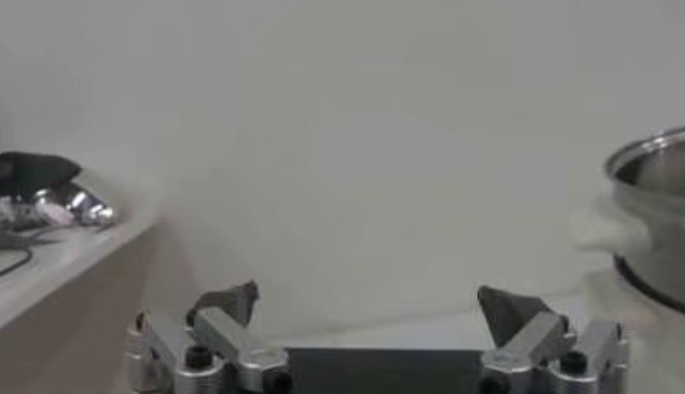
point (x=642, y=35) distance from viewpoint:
24 in
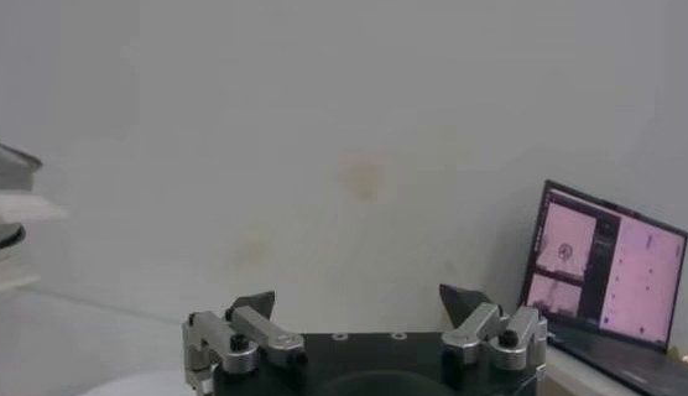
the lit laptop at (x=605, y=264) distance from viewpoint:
30 in
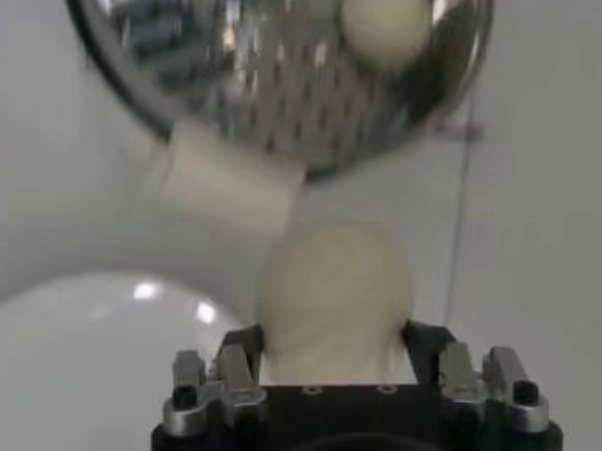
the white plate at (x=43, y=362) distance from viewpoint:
17 in
